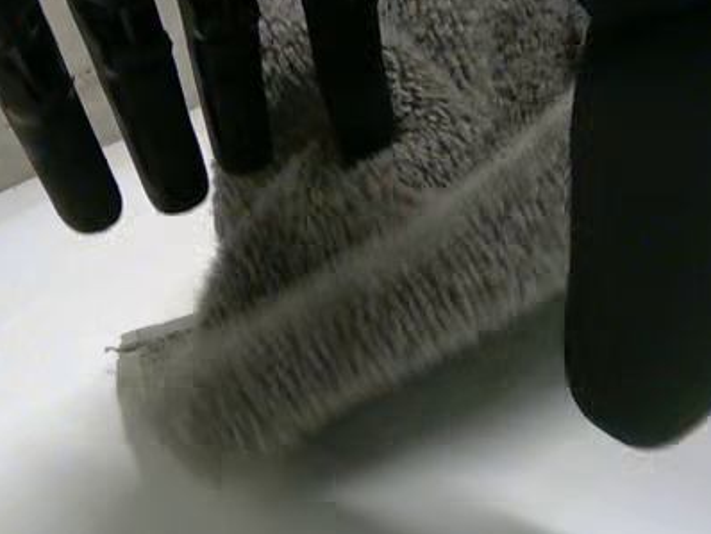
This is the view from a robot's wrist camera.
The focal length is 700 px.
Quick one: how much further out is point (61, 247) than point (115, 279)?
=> 6.9 centimeters.
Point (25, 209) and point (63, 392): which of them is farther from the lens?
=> Point (25, 209).
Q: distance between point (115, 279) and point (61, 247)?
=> 9.2 centimeters.
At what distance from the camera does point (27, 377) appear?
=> 29.0 centimeters.
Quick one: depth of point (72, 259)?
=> 40.4 centimeters.
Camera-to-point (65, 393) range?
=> 27.4 centimeters.
